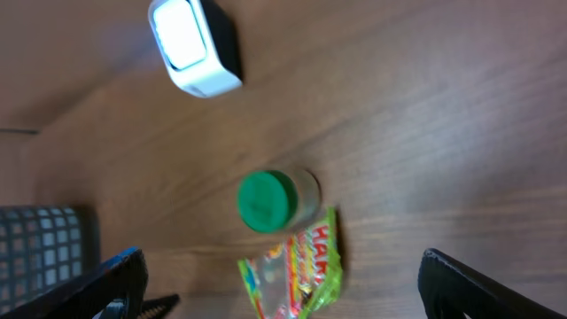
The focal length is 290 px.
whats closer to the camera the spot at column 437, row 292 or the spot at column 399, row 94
the spot at column 437, row 292
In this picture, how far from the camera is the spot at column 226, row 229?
441 millimetres
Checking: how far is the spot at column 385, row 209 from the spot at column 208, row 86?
290 millimetres
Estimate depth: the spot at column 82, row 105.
671 millimetres
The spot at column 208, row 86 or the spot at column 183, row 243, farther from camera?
the spot at column 183, row 243
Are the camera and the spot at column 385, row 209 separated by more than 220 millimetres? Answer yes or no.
yes
